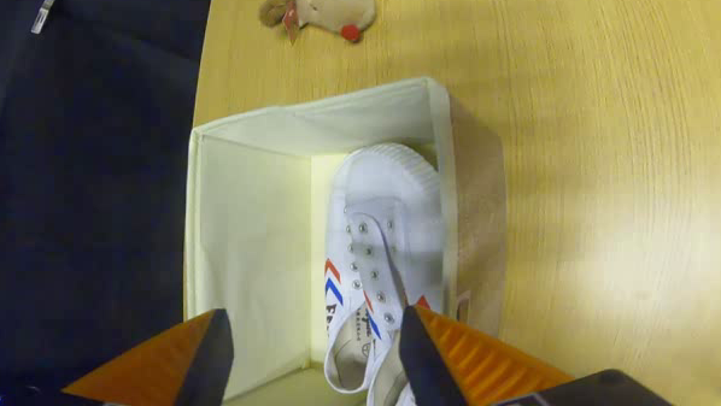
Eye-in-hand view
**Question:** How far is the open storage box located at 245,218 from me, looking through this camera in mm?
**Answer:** 346

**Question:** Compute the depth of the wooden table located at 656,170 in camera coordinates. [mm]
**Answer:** 259

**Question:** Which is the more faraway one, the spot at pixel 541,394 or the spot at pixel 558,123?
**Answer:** spot at pixel 558,123

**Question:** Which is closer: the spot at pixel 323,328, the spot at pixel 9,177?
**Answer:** spot at pixel 323,328

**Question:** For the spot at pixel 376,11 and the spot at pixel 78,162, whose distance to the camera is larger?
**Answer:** spot at pixel 78,162

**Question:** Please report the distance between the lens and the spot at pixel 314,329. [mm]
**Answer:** 430

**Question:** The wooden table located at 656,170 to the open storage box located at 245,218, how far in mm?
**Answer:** 362

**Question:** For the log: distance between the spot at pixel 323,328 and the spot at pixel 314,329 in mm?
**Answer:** 12

